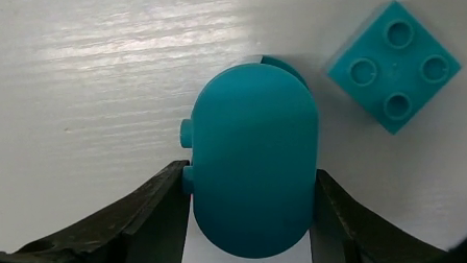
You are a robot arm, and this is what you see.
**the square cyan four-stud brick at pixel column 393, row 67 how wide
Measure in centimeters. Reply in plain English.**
That'd be about 3.1 cm.

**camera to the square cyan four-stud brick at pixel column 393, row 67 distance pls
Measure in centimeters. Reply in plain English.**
The square cyan four-stud brick at pixel column 393, row 67 sits about 13.1 cm away.

